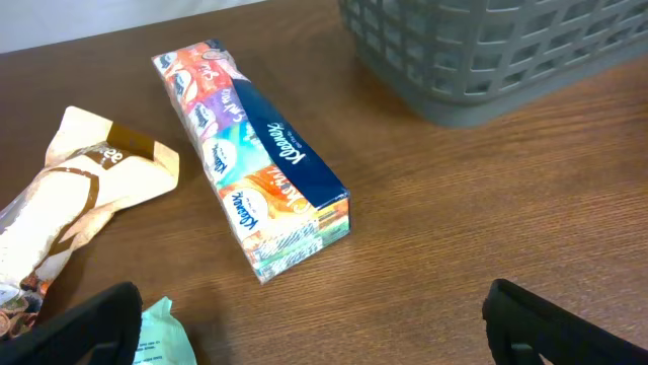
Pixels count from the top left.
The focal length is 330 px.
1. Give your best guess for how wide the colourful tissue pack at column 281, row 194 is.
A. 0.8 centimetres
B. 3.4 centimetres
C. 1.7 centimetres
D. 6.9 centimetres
D. 6.9 centimetres
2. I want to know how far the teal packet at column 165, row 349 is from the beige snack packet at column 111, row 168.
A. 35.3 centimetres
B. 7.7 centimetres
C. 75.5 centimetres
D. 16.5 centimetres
D. 16.5 centimetres
